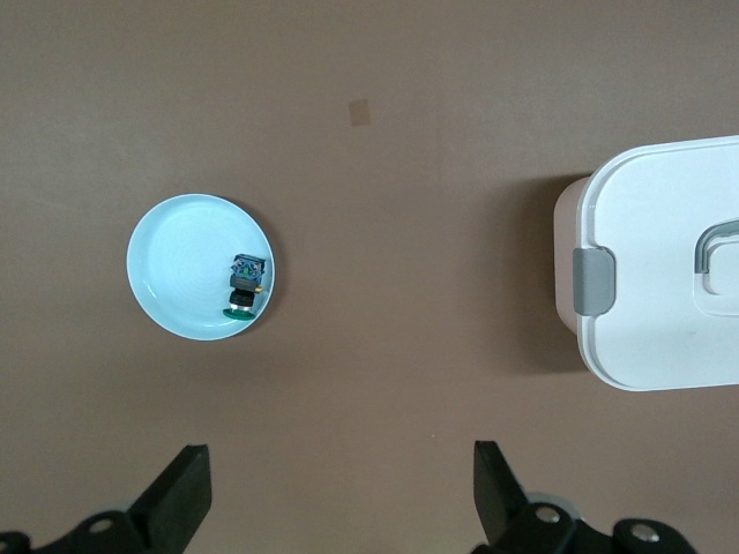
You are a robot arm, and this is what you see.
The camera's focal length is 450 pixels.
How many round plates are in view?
One
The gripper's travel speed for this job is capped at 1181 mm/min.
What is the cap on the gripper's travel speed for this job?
1181 mm/min
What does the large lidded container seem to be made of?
Plastic
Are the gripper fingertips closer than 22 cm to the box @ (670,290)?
no
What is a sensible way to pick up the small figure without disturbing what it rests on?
Grip it gently around its middle and lift it straight up.
